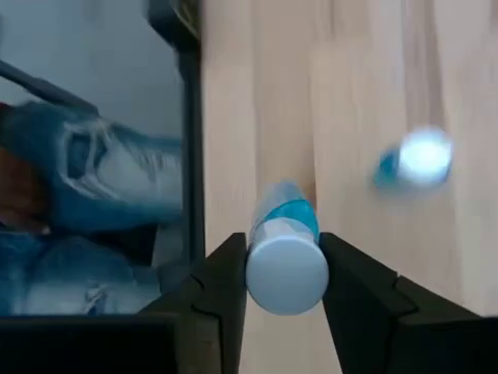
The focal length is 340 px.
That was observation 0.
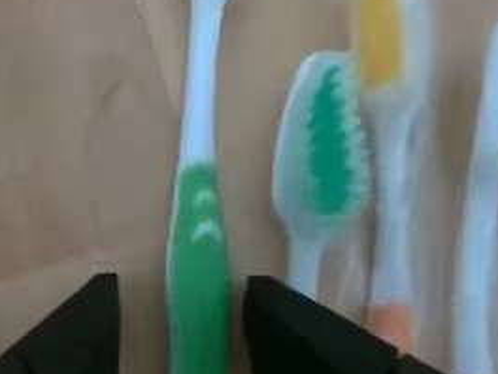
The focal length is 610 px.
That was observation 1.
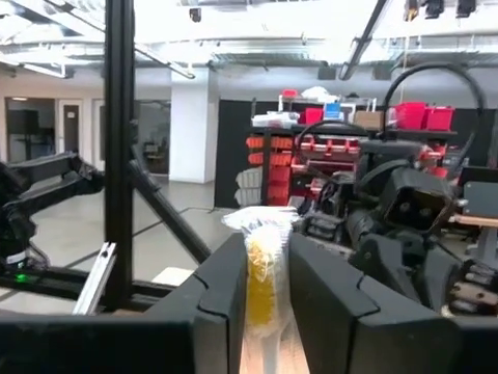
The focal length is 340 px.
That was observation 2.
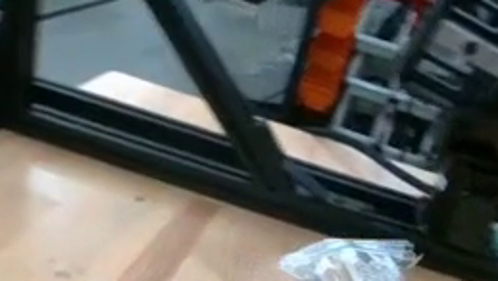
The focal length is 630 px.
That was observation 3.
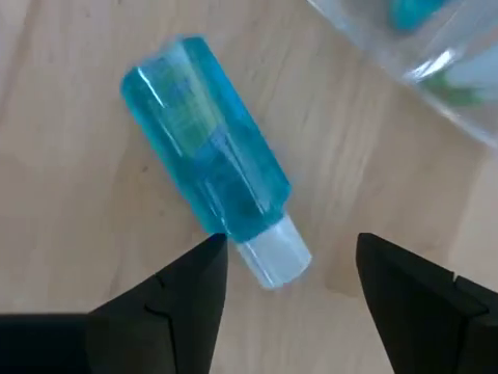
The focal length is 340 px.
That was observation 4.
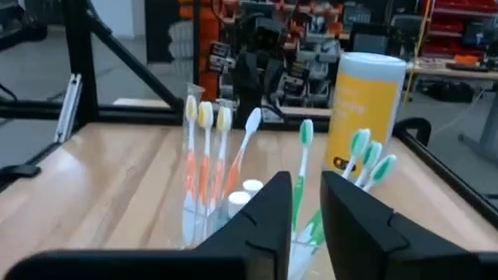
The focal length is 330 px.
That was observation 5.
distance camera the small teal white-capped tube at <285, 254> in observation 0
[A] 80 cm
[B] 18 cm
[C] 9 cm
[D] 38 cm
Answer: C
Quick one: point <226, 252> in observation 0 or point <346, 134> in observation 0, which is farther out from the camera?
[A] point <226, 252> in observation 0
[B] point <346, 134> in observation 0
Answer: B
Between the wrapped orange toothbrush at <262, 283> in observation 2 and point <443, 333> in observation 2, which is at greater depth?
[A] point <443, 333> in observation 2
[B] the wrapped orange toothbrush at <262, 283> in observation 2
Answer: B
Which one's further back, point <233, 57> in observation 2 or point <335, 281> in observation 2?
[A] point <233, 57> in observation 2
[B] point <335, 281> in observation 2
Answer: A
